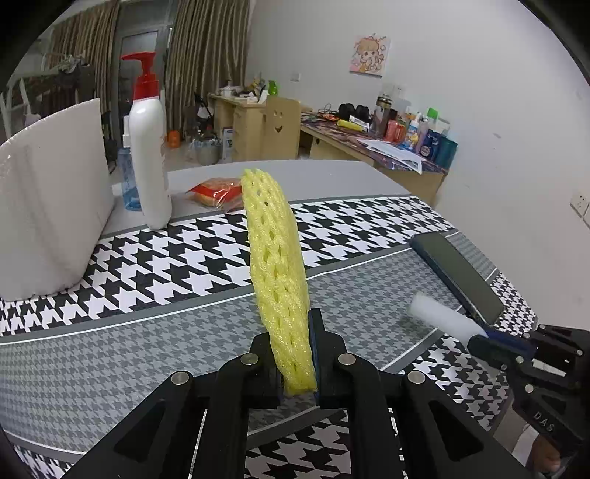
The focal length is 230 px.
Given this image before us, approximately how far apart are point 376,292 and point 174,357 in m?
0.184

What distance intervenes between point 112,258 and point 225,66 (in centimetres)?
366.9

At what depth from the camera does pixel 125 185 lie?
0.226 meters

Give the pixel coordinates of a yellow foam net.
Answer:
(277, 265)

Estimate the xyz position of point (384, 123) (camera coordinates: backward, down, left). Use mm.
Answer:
(-924, -659, -432)

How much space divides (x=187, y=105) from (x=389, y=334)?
3621 millimetres

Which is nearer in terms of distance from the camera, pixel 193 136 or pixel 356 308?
pixel 356 308

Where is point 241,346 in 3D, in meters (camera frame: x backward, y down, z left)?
(-0.150, 0.064, 0.039)

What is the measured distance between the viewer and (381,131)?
0.950m

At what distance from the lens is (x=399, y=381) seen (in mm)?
67

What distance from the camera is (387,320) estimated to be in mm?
186

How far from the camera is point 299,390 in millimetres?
70

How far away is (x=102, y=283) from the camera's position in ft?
0.515

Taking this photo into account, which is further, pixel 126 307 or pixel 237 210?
pixel 237 210

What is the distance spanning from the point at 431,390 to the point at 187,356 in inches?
5.79

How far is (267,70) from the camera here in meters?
2.016

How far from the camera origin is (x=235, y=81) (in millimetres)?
2588

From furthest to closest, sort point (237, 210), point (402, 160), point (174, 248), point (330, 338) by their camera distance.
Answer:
1. point (402, 160)
2. point (237, 210)
3. point (174, 248)
4. point (330, 338)
